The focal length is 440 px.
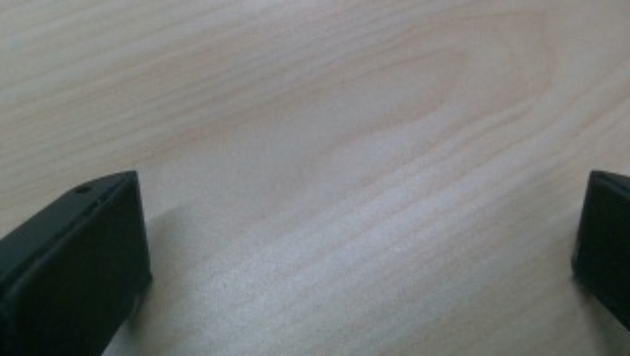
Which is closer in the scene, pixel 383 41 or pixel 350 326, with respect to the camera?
pixel 350 326

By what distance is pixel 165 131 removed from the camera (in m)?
0.12

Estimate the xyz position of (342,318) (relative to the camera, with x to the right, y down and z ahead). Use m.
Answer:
(0.006, 0.033, 0.106)

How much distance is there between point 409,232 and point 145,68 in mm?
91

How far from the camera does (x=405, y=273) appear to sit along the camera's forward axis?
111 millimetres

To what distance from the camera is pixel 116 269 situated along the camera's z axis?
77mm

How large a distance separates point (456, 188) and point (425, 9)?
64mm

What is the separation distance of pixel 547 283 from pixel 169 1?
0.459 feet

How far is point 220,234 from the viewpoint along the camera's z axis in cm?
11.3

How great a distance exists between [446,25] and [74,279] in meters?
0.13

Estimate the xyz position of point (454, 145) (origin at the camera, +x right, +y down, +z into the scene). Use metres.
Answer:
(0.039, -0.009, 0.125)

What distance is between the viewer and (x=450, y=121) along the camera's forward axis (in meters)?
0.13

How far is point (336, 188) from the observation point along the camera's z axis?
119 millimetres

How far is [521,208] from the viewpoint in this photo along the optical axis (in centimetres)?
11.8

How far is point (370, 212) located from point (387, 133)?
0.02 meters

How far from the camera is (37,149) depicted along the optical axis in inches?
4.77

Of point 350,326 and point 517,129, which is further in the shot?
point 517,129

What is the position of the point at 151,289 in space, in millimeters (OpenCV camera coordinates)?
(-39, 27, 107)

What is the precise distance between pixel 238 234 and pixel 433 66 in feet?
0.26

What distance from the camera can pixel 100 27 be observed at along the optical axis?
13.8 cm

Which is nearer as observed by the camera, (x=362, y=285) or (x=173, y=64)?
(x=362, y=285)
